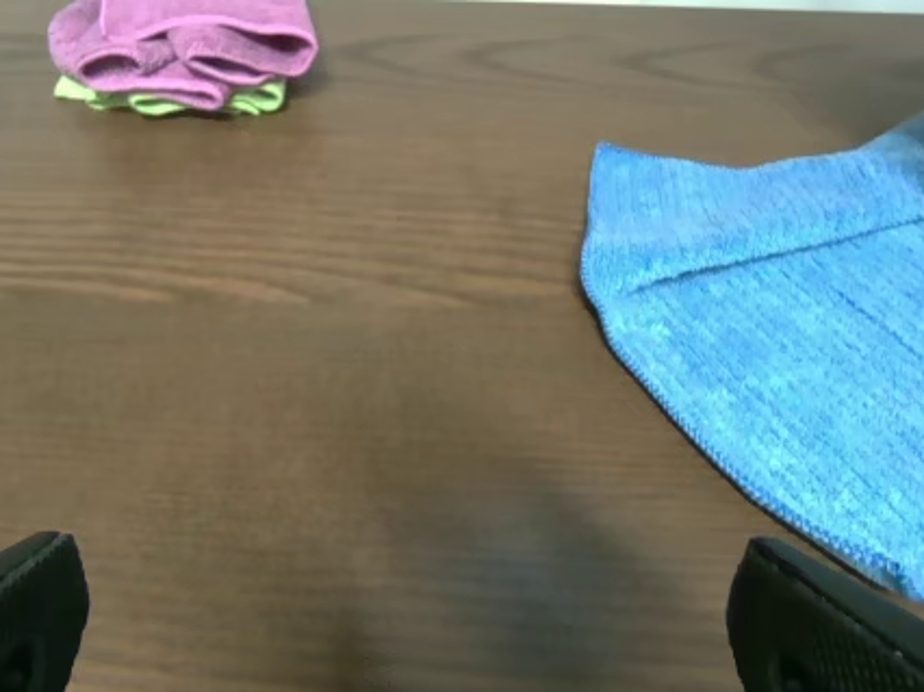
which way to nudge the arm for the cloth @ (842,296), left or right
right
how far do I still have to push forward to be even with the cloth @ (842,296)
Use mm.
231 millimetres
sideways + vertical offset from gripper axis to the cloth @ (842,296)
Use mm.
right: 208 millimetres and down: 62 millimetres
